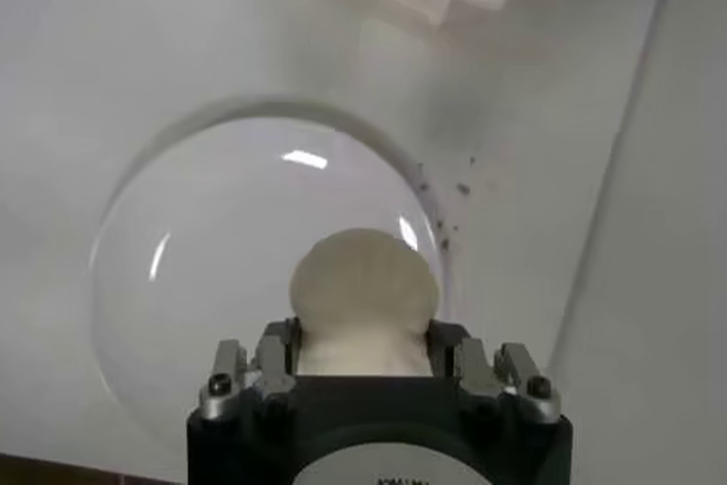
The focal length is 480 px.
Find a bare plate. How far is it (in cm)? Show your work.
Location: (188, 297)
Endpoints: (99, 366), (379, 153)
Apparent span = sqrt((379 - 99)^2 + (366 - 153)^2) = 352 px
Physical span: about 29.3 cm
Depth = focal length * physical span / apparent span = 480 * 29.3 / 352 = 40.0 cm
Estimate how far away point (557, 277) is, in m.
0.484
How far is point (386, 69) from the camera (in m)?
0.439
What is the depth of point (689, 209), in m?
0.487
